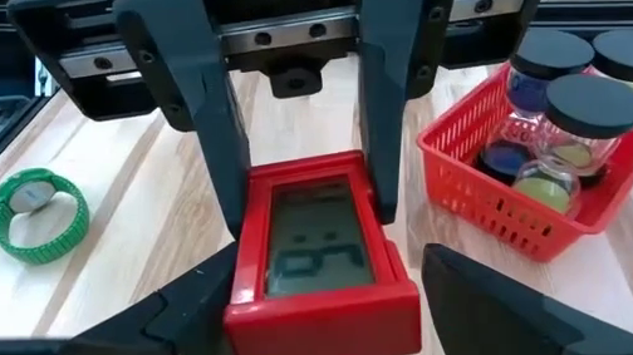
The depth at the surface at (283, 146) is 14.0 inches.
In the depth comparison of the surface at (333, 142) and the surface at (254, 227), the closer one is the surface at (254, 227).
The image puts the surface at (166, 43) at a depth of 4.9 inches.
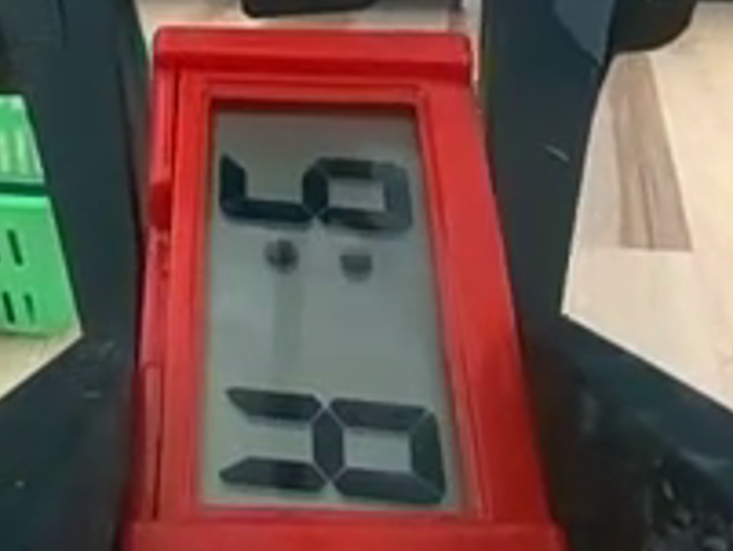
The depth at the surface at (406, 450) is 4.0 inches.
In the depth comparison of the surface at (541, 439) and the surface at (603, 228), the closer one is the surface at (541, 439).
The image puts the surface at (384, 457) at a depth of 4.0 inches.
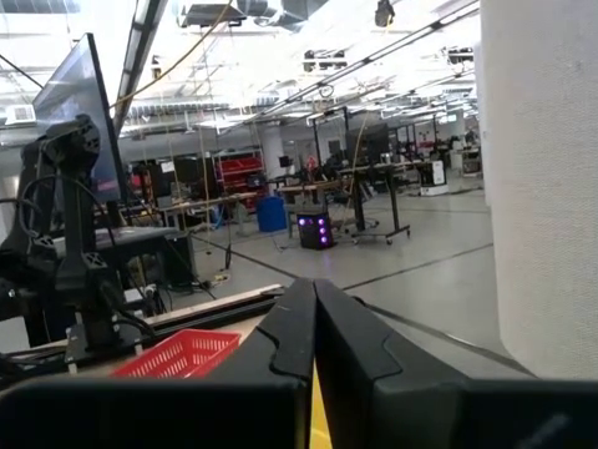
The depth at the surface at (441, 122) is 215.3 inches.
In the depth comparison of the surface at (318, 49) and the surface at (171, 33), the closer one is the surface at (171, 33).
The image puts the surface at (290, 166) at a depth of 211.2 inches.
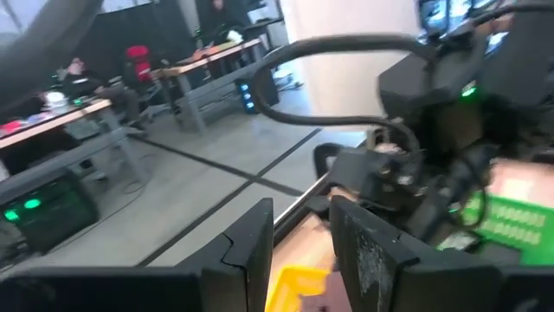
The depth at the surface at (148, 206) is 93.8 inches.
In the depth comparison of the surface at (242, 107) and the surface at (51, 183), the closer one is the surface at (51, 183).
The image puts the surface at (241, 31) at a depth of 148.2 inches.
